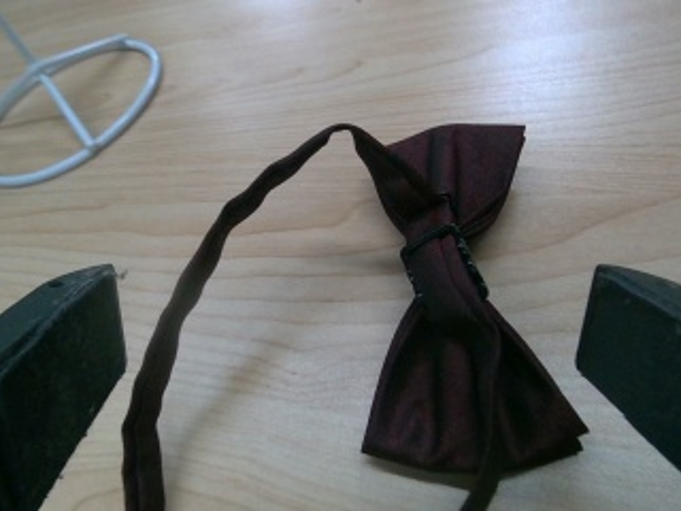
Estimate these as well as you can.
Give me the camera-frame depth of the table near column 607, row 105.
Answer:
18.9 cm.
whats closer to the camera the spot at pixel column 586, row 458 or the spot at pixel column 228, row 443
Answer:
The spot at pixel column 586, row 458.
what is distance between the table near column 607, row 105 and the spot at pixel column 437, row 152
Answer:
7.5 cm.
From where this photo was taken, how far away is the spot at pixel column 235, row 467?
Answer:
14.2 cm.
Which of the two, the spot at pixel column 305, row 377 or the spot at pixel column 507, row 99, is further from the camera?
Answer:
The spot at pixel column 507, row 99.
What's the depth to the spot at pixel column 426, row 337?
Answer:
13.9 cm.
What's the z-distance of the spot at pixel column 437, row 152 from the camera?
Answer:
17.3 cm.
